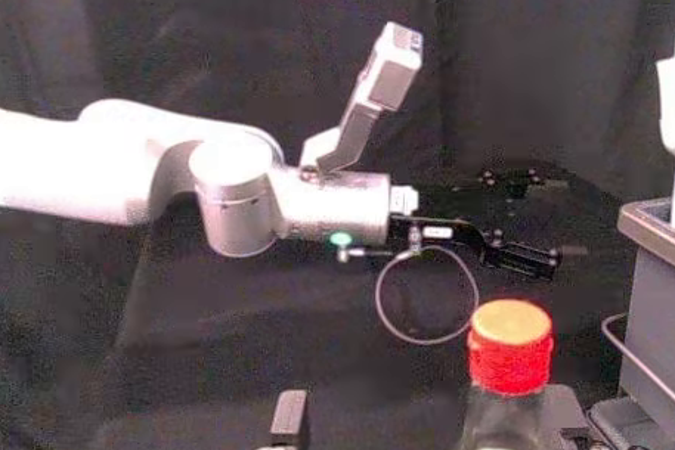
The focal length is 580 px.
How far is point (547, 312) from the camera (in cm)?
52.4
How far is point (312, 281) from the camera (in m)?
0.588
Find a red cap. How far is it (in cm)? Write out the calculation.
Location: (510, 343)
Edges: (503, 393), (516, 300)
Size in the image = √((516 - 503)² + (393 - 300)²) = 94 px
True size ≈ 3.5 cm
Depth = focal length × true size / size in the image = 580 × 3.5 / 94 = 21.6 cm
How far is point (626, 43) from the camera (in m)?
0.858
